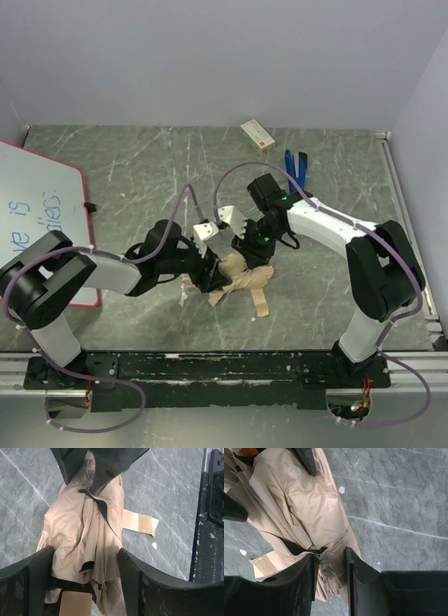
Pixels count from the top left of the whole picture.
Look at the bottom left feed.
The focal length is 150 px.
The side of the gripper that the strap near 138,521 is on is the right.
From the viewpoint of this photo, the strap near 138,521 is 0.23 metres away.
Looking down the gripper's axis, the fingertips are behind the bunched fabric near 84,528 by 0.01 metres.
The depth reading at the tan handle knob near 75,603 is 0.15 metres.
